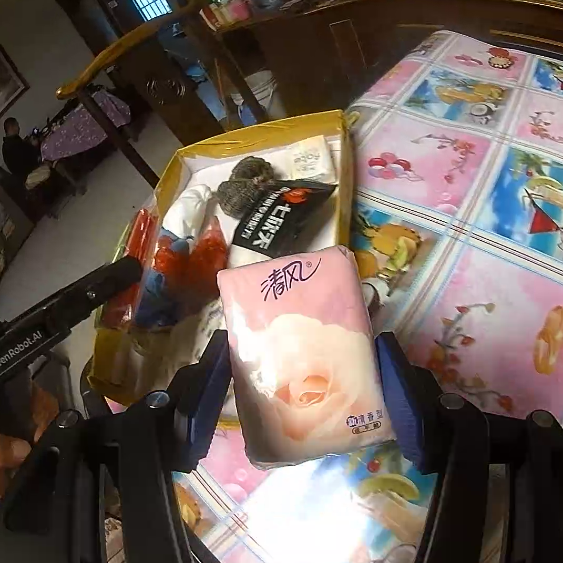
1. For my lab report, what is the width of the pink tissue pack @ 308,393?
Just about 5.1 centimetres.
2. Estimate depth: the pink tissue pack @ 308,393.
Depth: 10.2 centimetres.
